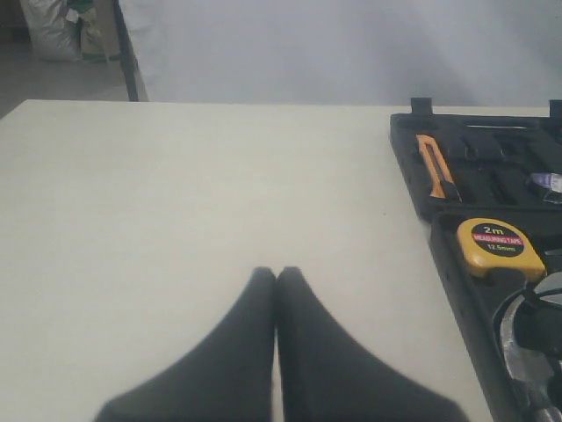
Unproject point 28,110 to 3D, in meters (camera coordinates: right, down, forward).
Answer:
(-0.356, -0.115, 0.620)

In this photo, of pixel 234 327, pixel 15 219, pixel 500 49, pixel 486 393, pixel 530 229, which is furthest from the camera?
pixel 500 49

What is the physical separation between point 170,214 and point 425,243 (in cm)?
24.3

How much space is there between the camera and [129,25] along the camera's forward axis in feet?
2.443

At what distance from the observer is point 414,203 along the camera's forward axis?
1.328 ft

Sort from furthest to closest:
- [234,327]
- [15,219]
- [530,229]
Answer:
[15,219]
[530,229]
[234,327]

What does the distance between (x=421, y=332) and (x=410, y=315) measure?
0.050 ft

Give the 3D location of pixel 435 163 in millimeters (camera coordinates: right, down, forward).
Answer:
(152, -28, 424)

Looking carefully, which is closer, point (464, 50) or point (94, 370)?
point (94, 370)

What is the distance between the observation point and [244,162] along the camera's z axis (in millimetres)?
494

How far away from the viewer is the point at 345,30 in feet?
2.278

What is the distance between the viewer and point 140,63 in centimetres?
77.0

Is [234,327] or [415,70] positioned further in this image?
[415,70]

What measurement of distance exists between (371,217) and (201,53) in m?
0.480

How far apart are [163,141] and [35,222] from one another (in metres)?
0.171

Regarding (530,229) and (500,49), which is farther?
(500,49)

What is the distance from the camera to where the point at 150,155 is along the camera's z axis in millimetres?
516

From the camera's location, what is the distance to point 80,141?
547 mm

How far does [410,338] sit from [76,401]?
0.244 m

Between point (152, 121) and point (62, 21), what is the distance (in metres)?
2.633

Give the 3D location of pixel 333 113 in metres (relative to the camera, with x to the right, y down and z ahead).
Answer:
(0.071, -0.103, 0.572)

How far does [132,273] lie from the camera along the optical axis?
1.240 feet

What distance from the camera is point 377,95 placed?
75.1 centimetres
